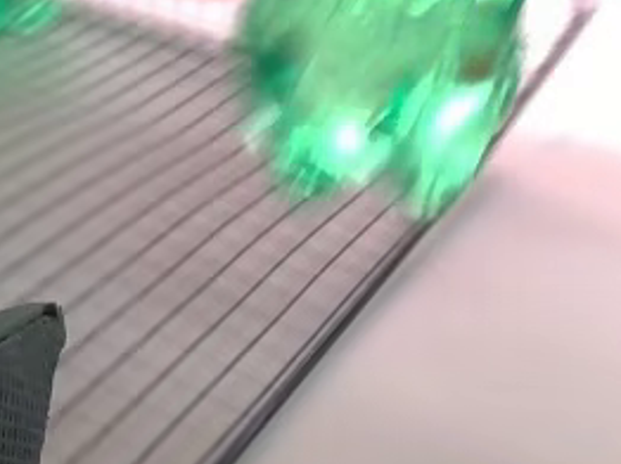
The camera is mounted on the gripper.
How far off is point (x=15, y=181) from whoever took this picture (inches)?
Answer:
12.2 in from the camera.
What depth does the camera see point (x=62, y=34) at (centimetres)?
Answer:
Roughly 41.9 cm.
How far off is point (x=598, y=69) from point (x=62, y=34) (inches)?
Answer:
Straight line: 11.0 in.
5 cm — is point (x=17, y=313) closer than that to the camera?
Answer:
no
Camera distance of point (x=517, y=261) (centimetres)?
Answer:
The camera is 32.2 cm from point (x=517, y=261).
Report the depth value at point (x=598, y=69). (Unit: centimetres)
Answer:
50.6 cm, roughly.
